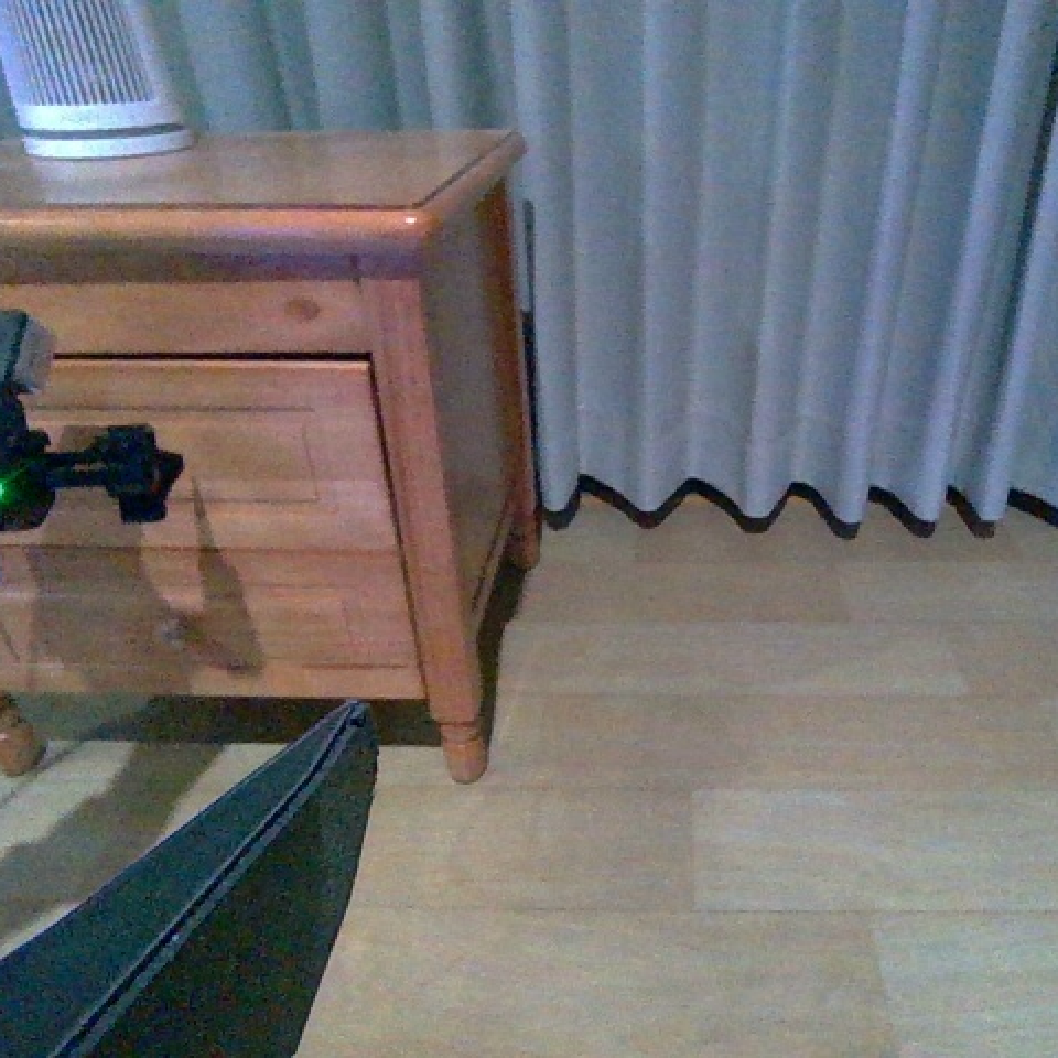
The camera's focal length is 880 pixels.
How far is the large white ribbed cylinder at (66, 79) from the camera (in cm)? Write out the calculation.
True size ≈ 12.0 cm
Edges: (9, 96), (162, 52)
Size in pixels = sqrt((162 - 9)^2 + (96 - 52)^2) = 159 px
Depth = focal length * true size / size in pixels = 880 * 12.0 / 159 = 66.4 cm
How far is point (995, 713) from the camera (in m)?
0.90
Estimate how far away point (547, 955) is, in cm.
65.4
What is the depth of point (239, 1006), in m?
0.07
